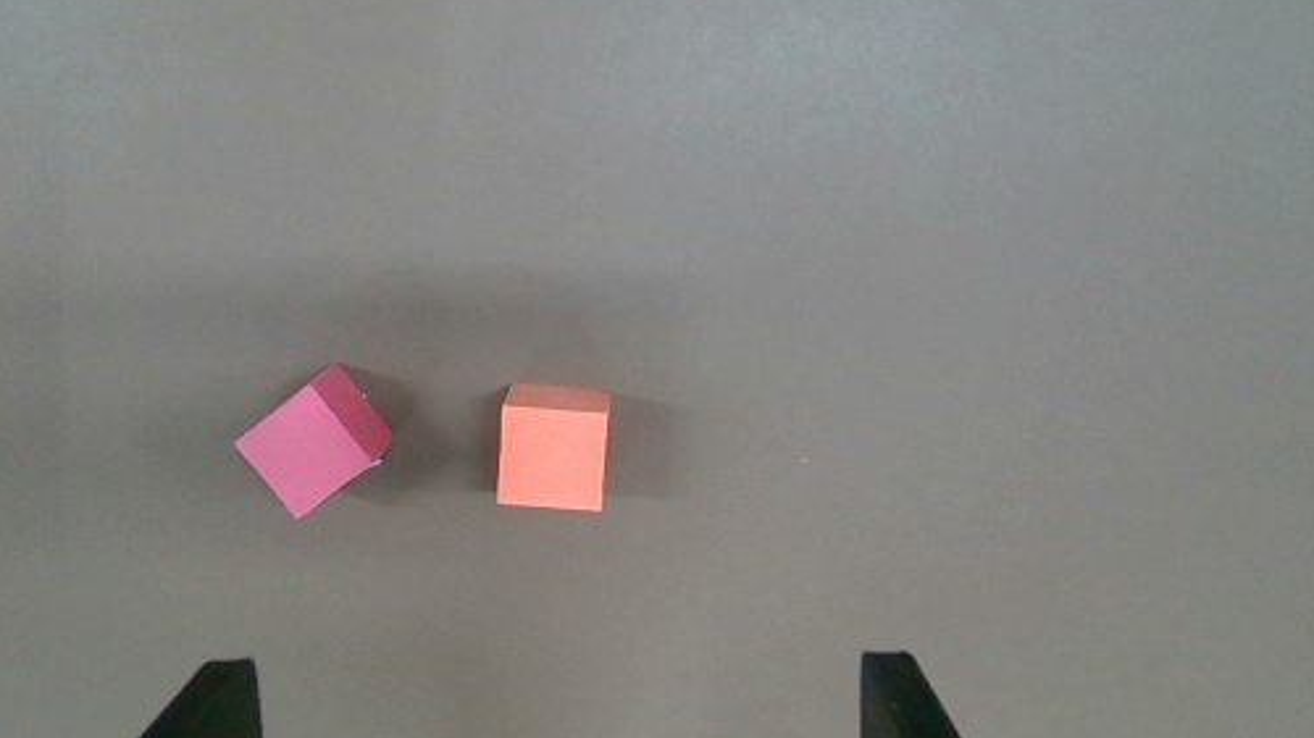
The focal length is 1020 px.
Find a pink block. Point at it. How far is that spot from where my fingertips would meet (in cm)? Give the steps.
Where the fingertips would meet: pixel (562, 673), depth ≈ 16.4 cm
Pink block: pixel (321, 437), depth ≈ 58.5 cm
Ahead = object depth - fingertip depth = 58.5 - 16.4 = 42.1 cm
Right of the fingertips ≈ -16.6 cm
Down from the fingertips ≈ 1.7 cm
Straight-line distance = sqrt(ahead^2 + right^2 + down^2) = sqrt(42.1^2 + (-16.6)^2 + 1.7^2) = 45.3 cm
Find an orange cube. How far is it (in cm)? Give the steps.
Position in the image: (555, 429)
Edge pixels: (549, 508), (558, 388)
Size in the image = sqrt((558 - 549)^2 + (508 - 388)^2) = 120 px
Physical size ≈ 7.1 cm
Distance from the camera = focal length * physical size / size in the image = 1020 * 7.1 / 120 = 60.4 cm
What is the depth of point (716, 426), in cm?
64.7
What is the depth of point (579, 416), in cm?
58.6
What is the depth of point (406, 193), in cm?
62.4
